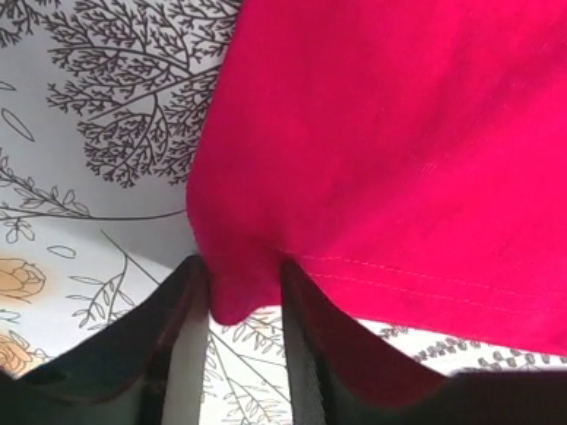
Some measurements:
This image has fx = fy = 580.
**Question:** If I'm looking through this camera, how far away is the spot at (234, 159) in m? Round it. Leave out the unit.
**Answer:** 0.12

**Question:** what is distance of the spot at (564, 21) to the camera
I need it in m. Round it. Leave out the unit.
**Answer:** 0.11

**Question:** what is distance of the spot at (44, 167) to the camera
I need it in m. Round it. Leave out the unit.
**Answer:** 0.12

